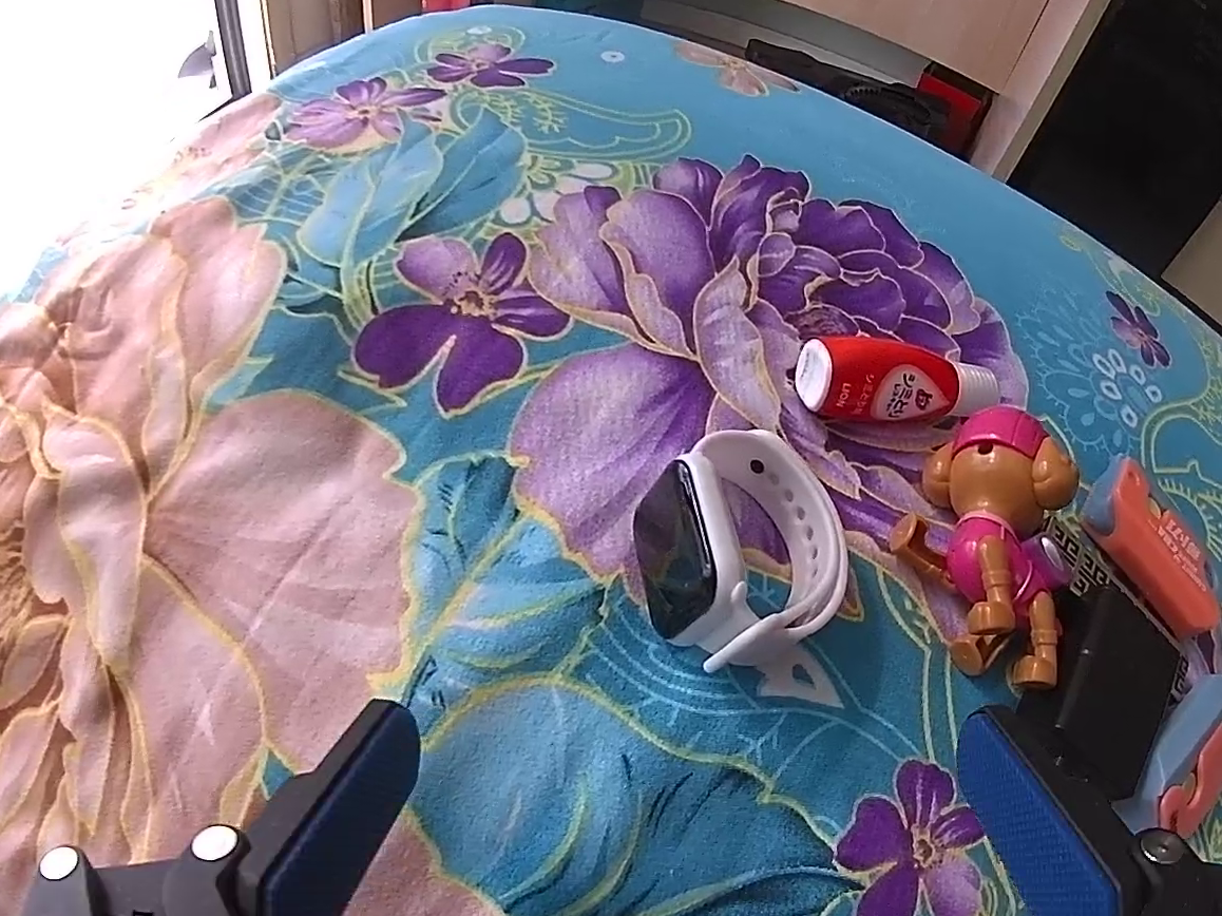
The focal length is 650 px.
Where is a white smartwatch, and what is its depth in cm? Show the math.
Pixel: (685, 531)
Opposite edges: (671, 463), (799, 639)
Apparent size = sqrt((799 - 671)^2 + (639 - 463)^2) = 218 px
Actual size ≈ 4.8 cm
Depth = focal length * actual size / apparent size = 650 * 4.8 / 218 = 14.3 cm
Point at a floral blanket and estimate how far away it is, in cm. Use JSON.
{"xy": [310, 432], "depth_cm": 15.9}
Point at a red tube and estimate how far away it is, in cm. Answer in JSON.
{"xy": [843, 375], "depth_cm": 18.4}
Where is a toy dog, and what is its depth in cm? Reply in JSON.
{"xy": [1001, 474], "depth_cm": 16.7}
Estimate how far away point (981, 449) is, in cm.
17.3
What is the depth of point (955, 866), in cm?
13.8
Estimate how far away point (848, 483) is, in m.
0.19
